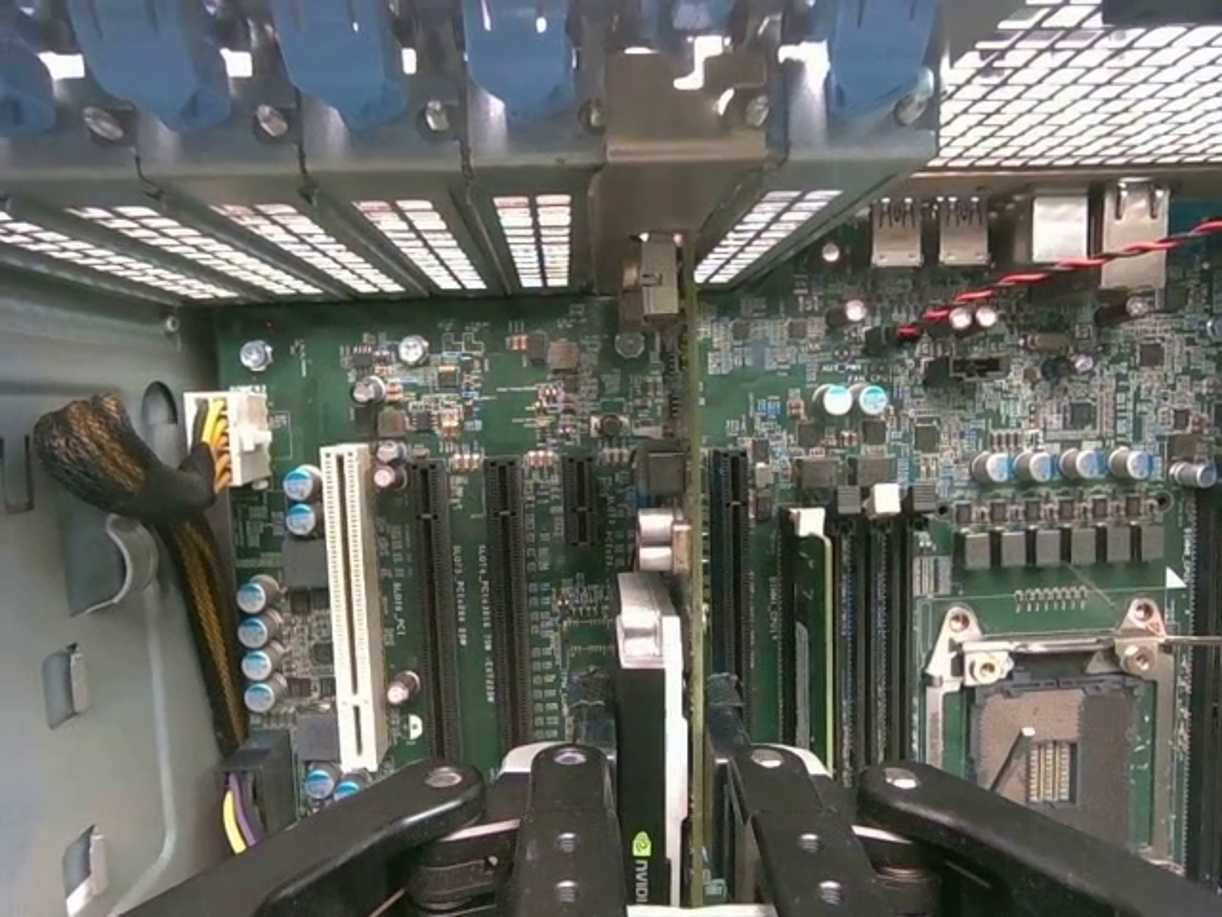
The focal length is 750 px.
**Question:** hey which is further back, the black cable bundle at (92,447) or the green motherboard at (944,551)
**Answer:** The green motherboard is more distant.

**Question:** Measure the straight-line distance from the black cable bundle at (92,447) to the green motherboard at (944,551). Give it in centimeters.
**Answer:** 20.7 centimeters or so.

